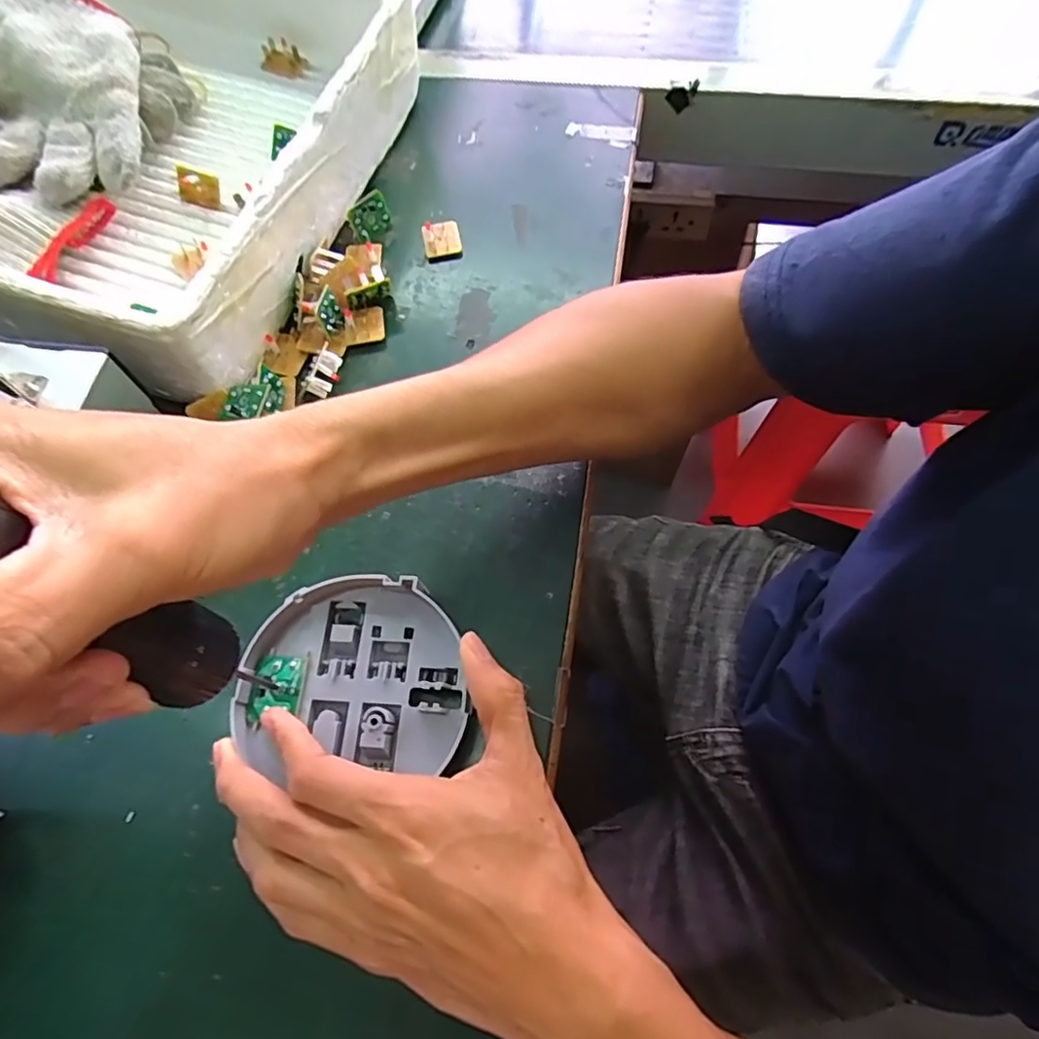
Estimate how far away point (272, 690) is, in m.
0.267
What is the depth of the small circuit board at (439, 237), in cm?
40.8
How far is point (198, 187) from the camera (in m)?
0.390
